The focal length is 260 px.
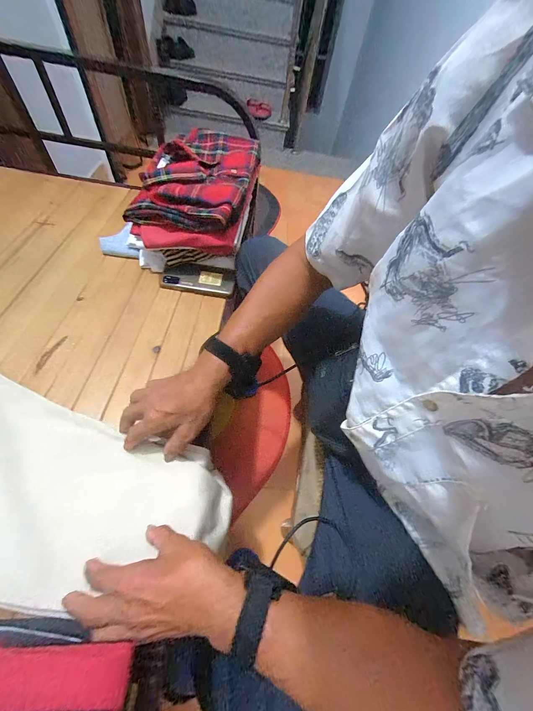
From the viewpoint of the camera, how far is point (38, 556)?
1.084 feet

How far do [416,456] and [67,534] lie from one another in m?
0.441

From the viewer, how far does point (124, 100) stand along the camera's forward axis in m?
0.920

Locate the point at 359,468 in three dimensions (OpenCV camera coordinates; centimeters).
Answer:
(14.0, 17.0, 39.0)

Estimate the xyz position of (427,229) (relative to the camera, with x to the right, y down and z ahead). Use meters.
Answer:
(0.112, -0.088, 0.181)

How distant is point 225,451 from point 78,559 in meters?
0.440

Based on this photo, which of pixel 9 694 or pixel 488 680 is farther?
pixel 9 694

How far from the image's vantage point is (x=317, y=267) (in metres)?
0.327

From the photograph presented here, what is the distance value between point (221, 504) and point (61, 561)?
205mm

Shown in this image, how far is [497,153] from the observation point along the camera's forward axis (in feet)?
0.466

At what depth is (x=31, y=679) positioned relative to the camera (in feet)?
0.647

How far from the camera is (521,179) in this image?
133 millimetres

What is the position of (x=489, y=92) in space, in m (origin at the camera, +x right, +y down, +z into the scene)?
(0.133, -0.157, 0.154)

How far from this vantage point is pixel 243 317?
0.353 m

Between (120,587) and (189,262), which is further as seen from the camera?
(189,262)

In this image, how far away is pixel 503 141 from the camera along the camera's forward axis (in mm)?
139

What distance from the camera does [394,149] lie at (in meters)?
0.213

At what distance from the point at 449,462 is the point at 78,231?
84.9 centimetres

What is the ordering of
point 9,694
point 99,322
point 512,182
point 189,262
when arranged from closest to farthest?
point 512,182 < point 9,694 < point 99,322 < point 189,262

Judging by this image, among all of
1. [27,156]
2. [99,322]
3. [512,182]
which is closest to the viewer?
[512,182]

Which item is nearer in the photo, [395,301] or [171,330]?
[395,301]

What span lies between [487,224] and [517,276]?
0.037 m

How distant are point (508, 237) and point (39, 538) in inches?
22.34
